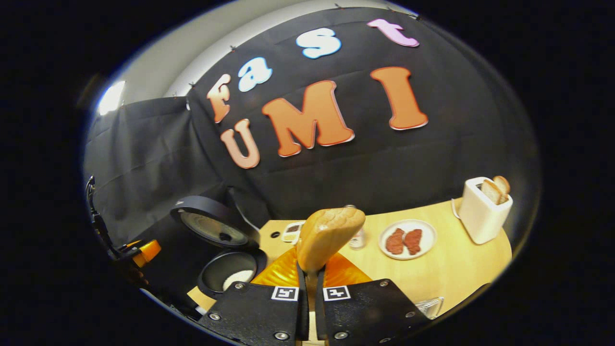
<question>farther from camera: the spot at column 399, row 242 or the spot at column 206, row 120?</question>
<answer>The spot at column 206, row 120.</answer>
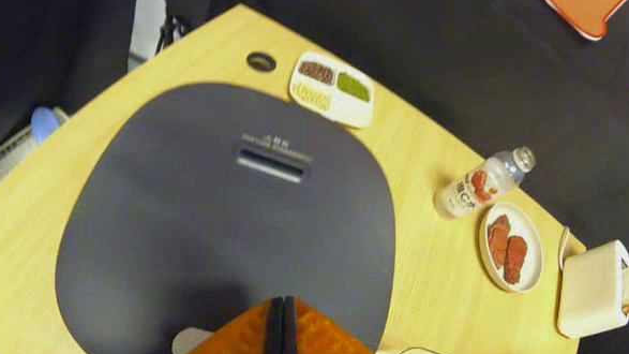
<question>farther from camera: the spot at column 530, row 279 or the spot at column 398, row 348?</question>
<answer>The spot at column 530, row 279.</answer>
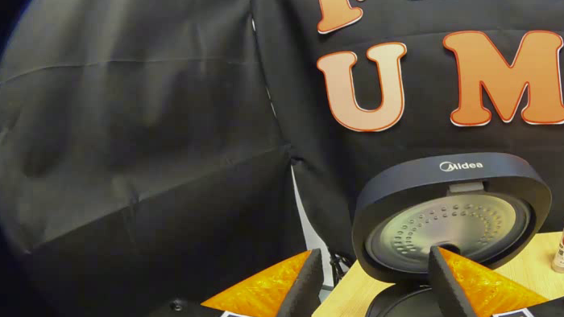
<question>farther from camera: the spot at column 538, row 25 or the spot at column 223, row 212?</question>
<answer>The spot at column 223, row 212.</answer>
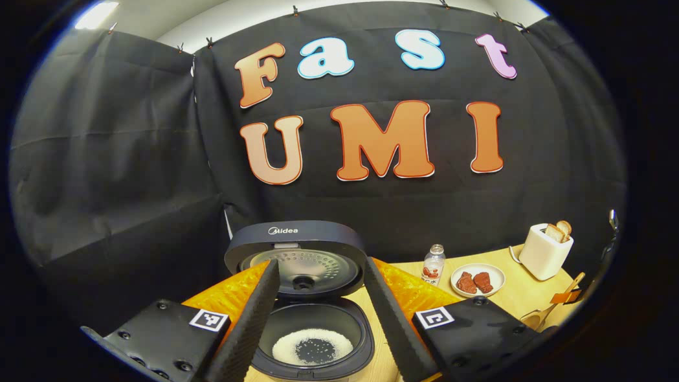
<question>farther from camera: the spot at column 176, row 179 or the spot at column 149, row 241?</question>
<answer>The spot at column 176, row 179.</answer>
